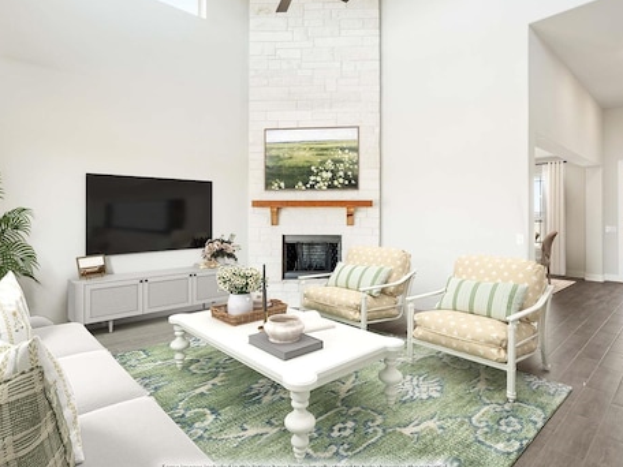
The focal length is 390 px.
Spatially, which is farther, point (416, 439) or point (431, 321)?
point (431, 321)

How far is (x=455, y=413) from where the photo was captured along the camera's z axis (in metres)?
2.52

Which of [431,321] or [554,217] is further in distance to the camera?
[554,217]

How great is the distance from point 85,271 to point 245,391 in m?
2.48

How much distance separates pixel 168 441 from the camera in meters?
1.50

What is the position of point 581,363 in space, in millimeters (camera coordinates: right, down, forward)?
(2213, 1063, 3337)

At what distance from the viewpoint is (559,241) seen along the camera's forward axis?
779cm

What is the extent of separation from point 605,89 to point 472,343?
5.84m

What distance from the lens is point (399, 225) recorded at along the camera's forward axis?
5293 mm

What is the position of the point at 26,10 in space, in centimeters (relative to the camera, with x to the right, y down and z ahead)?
(-286, -224, 378)

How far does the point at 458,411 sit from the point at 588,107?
6183 millimetres

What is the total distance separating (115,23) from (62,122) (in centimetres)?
133

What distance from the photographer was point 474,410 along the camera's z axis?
2563 mm

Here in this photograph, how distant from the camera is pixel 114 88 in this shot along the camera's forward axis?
172 inches

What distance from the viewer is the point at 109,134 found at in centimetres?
437

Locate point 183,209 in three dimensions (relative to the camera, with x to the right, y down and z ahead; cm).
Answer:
(-164, -31, 501)

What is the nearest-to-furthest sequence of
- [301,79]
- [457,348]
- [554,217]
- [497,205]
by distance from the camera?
[457,348]
[497,205]
[301,79]
[554,217]

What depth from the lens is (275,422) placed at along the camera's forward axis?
7.80 ft

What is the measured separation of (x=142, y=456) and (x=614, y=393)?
3.02 meters

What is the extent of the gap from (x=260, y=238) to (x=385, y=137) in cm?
225

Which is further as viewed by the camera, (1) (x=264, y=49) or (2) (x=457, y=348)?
(1) (x=264, y=49)

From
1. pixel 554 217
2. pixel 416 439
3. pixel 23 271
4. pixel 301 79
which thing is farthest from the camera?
pixel 554 217

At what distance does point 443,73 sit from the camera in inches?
188
